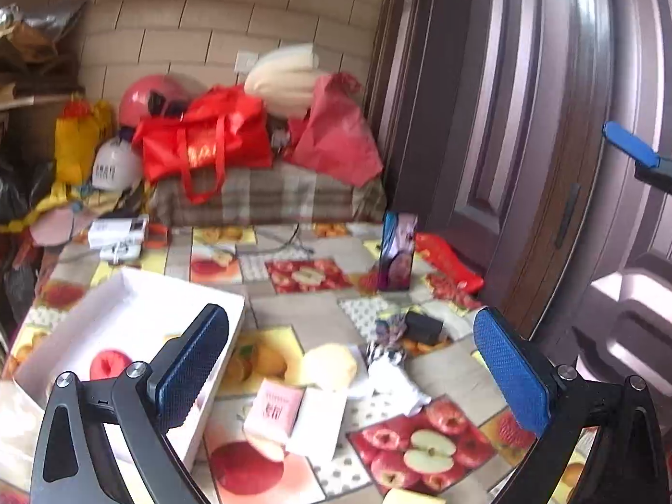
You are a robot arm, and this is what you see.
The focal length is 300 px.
[request] How far from the camera would you say the fruit-print cloth near <307, 308> is? Roughly is fine.
[reply] It's about 51 cm away.
[request] Out of the white crumpled cloth near <389, 375> and the dark door, which is closer in?
[reply] The white crumpled cloth is closer.
[request] Which has the larger distance to the camera, the red packet near <449, 262> or the pink packet near <278, 409>?
[reply] The red packet, I'd say.
[request] How long is the phone at its longest point? Roughly is fine.
[reply] I'd guess 16 cm.
